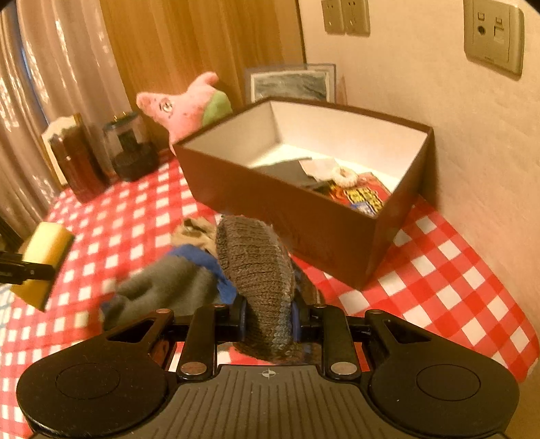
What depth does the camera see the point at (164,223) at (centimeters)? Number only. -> 42.5
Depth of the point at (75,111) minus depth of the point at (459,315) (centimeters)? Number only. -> 87.2
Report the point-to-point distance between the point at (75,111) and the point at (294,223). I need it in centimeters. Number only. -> 157.2
